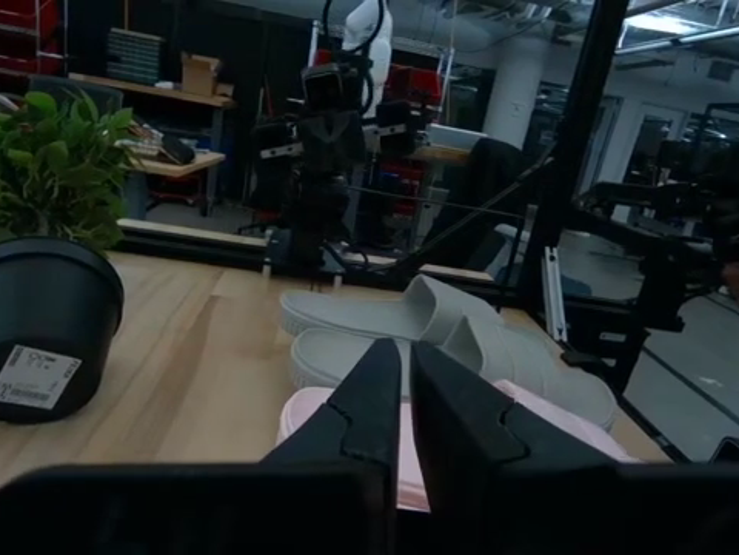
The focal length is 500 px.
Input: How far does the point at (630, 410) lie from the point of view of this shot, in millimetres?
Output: 541 millimetres
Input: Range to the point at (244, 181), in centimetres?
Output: 493.5 centimetres
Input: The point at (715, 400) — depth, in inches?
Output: 106.8 inches
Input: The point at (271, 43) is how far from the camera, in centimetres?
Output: 463.2 centimetres
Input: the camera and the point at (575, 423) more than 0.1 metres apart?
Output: yes
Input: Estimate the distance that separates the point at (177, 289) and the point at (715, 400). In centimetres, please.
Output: 304.2 centimetres
